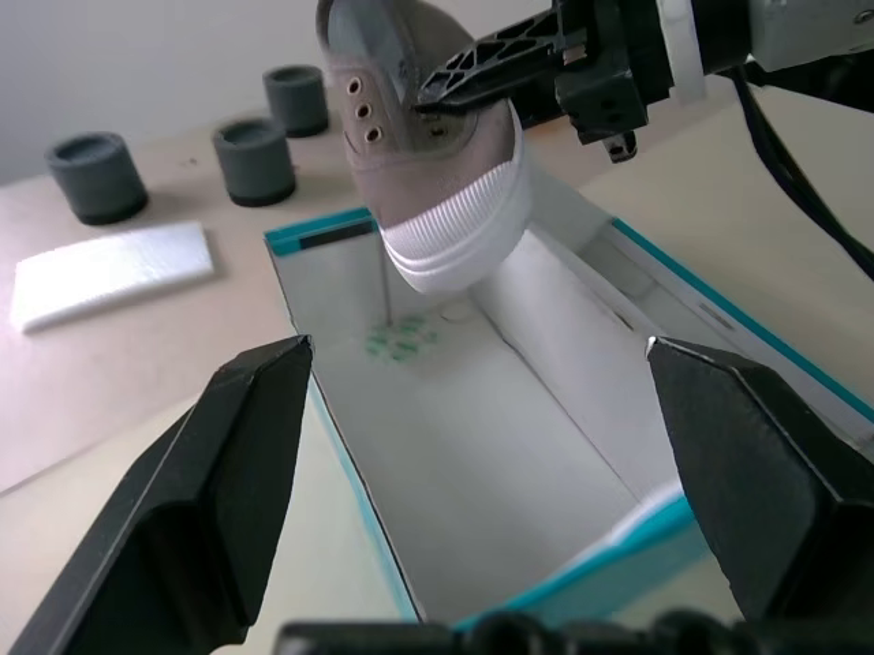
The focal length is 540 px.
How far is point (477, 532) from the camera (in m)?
0.247
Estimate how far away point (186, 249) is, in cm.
41.2
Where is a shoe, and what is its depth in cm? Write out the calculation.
Position in the image: (430, 150)
Endpoints: (347, 155), (516, 114)
Apparent size = √((516 - 347)² + (155 - 114)²) = 174 px
True size ≈ 7.2 cm
Distance = focal length × true size / apparent size = 540 × 7.2 / 174 = 22.3 cm
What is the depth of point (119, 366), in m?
0.330
